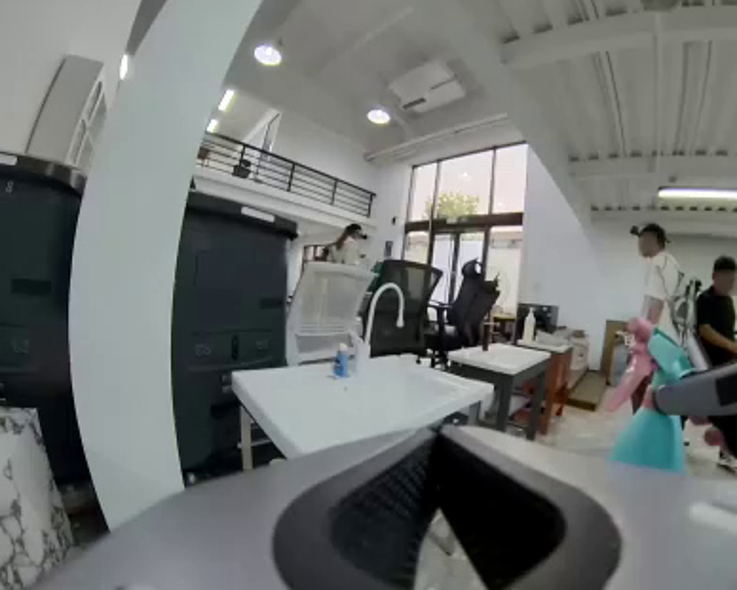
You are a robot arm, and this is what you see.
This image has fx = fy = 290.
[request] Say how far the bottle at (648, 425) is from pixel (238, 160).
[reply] The distance separating the bottle at (648, 425) and pixel (238, 160) is roughly 6.91 m.
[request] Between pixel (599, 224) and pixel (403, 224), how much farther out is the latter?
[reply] Relative to pixel (599, 224), pixel (403, 224) is further back by 3.41 m.
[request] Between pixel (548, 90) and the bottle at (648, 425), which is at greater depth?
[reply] Comparing how far pixel (548, 90) and the bottle at (648, 425) are from the camera, the farther is pixel (548, 90).
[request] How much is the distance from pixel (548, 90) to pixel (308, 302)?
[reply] The direct distance between pixel (548, 90) and pixel (308, 302) works out to 2.41 m.
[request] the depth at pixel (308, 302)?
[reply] Pixel (308, 302) is at a depth of 1.38 m.
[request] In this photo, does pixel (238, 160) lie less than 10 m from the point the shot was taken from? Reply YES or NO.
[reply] YES
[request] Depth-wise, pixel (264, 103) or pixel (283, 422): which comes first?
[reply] Comparing how far pixel (264, 103) and pixel (283, 422) are from the camera, the nearer is pixel (283, 422).
